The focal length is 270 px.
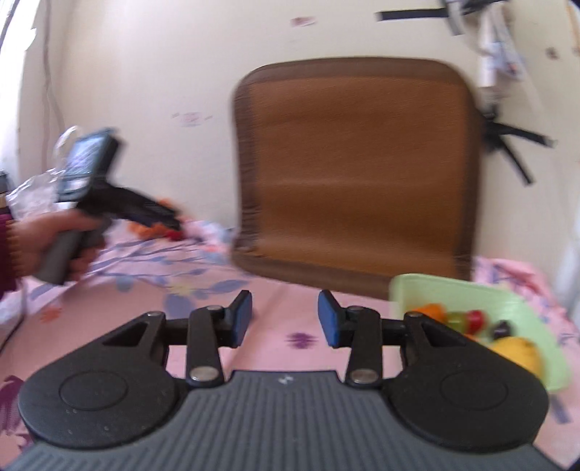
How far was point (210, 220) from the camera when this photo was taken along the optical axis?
50.1cm

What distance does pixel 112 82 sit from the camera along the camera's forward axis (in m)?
0.478

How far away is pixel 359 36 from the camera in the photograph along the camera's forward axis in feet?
1.059

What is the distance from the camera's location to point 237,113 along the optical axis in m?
0.409

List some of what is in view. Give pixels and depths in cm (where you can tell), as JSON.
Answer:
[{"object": "brown woven cushion", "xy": [355, 174], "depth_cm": 37.8}, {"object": "cable", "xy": [517, 162]}, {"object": "yellow fruit", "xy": [518, 353]}, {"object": "red fruit", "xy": [475, 319], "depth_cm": 22.9}, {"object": "pink patterned sheet", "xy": [290, 290], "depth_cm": 33.4}, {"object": "pale green basin", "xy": [452, 286], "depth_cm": 26.0}]

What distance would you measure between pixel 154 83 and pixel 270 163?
315 millimetres

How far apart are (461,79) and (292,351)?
0.418 metres

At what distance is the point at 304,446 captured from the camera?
1.43 inches

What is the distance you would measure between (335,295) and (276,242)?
148 mm

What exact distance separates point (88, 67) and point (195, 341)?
0.810 meters

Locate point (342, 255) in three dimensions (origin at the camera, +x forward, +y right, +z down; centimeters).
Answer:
(40.1, 9.0, 3.5)

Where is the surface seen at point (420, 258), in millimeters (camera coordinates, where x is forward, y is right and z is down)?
(372, 208, 41)

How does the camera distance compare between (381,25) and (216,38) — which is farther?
(216,38)

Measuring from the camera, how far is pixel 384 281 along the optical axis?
0.349 m

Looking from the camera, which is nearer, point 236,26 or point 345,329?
point 345,329

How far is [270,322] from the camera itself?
267mm

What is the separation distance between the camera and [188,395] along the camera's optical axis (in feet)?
0.163

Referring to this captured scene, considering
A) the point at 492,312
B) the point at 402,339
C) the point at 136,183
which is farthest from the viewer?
the point at 136,183
